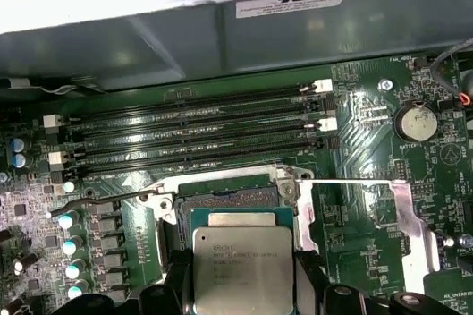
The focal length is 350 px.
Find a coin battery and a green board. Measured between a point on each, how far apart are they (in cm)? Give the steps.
Coin battery: at (418, 123), depth ≈ 19.7 cm
Green board: at (365, 246), depth ≈ 20.3 cm
Gap across the image ≈ 7.6 cm
Depth gap = 20.3 - 19.7 = 0.6 cm
Straight-line distance = √(gap across the image² + depth gap²) = √(7.6² + 0.6²) = 7.6 cm
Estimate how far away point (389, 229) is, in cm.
20.3
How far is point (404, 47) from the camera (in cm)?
19.0
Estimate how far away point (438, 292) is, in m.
0.20
